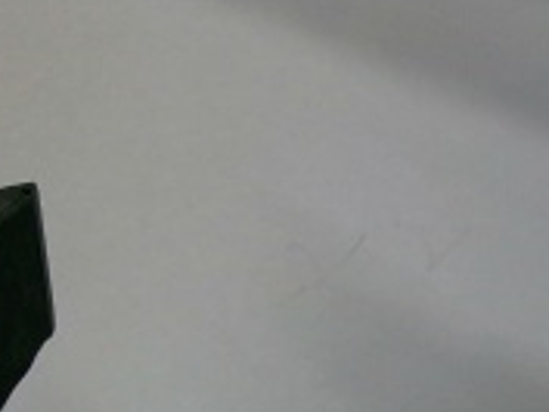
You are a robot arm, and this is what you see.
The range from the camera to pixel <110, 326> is 16.9 cm.
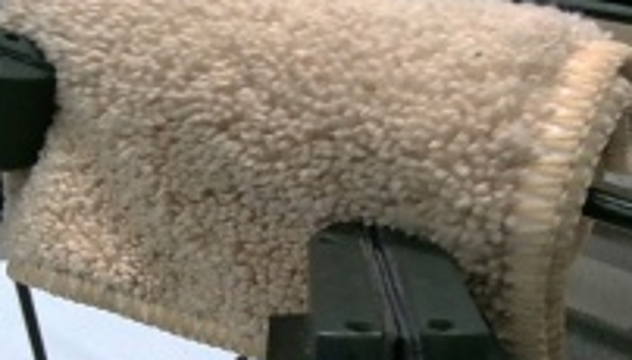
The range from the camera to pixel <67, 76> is 13.7 cm.
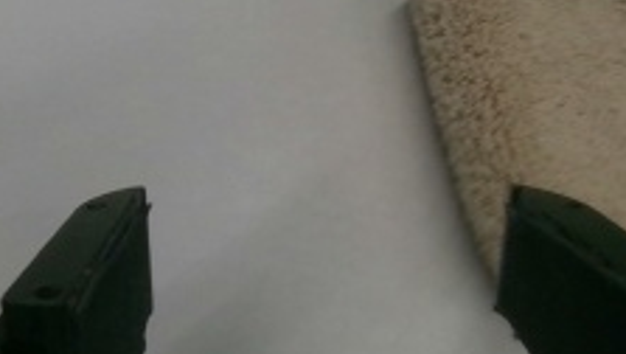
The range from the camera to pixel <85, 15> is 18.8 cm.
